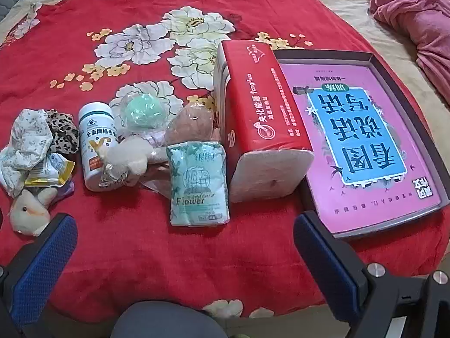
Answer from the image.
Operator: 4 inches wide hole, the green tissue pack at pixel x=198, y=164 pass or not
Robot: yes
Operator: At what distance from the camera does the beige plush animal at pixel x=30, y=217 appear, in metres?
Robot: approx. 0.246 metres
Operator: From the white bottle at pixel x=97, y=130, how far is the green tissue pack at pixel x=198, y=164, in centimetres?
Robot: approx. 13.7 centimetres
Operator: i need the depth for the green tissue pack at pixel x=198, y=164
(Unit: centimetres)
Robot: approx. 23.9 centimetres
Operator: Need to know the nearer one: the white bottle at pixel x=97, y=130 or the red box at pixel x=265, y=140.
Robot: the red box
